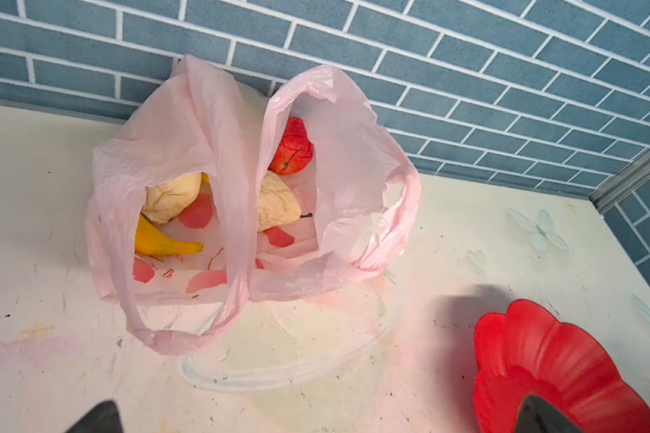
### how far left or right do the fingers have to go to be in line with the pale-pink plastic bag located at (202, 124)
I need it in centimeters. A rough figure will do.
10 left

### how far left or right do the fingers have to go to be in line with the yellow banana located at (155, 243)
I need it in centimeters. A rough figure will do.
16 left

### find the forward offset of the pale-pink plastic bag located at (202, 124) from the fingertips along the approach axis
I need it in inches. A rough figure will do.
11

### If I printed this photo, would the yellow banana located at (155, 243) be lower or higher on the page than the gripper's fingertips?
higher

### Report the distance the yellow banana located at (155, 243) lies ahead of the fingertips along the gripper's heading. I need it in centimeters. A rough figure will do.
28

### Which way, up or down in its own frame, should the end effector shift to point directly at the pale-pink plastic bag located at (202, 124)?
down

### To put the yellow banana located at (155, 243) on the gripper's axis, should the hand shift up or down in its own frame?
down

